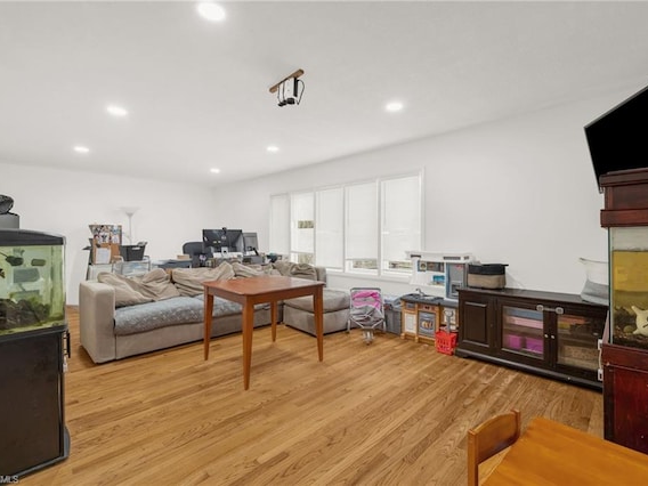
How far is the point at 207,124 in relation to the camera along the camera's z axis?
3.77 metres

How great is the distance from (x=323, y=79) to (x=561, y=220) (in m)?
2.66

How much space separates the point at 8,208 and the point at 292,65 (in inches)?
79.5

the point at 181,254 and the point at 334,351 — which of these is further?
the point at 181,254

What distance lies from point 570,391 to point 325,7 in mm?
3326

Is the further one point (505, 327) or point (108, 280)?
point (108, 280)

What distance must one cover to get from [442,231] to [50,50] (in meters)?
3.98

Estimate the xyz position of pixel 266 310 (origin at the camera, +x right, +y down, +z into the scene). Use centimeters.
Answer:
(-79, 94, 446)

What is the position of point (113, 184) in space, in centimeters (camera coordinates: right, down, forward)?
(-429, -120, 669)

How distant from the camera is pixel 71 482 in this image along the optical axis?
1662 millimetres

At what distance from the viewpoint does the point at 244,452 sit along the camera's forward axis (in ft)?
6.13

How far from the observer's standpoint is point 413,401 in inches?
95.0

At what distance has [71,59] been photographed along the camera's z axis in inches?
94.6

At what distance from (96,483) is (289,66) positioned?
283 centimetres

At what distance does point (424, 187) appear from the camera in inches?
163

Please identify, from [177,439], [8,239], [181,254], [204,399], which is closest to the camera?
[8,239]

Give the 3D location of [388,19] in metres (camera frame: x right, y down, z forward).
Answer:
(0.40, -1.36, 1.92)

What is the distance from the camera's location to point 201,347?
3651 mm

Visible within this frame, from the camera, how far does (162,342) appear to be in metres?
3.51

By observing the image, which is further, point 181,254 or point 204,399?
point 181,254

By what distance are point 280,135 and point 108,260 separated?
4.21 metres

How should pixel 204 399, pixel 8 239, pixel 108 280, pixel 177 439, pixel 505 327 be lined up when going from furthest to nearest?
pixel 108 280 → pixel 505 327 → pixel 204 399 → pixel 177 439 → pixel 8 239

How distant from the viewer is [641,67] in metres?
2.37
